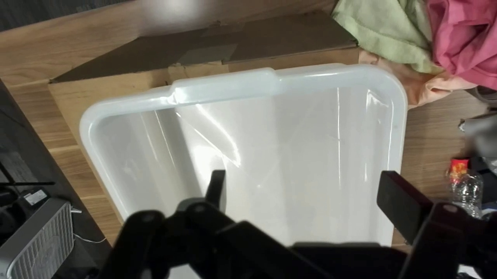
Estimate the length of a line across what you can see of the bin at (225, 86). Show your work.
Physical size: about 26.7 cm
Edges: (88, 154), (402, 154)
Size in the image = 402 - 88 = 314 px
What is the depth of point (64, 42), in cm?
59.6
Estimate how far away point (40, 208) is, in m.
1.910
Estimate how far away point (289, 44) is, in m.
0.329
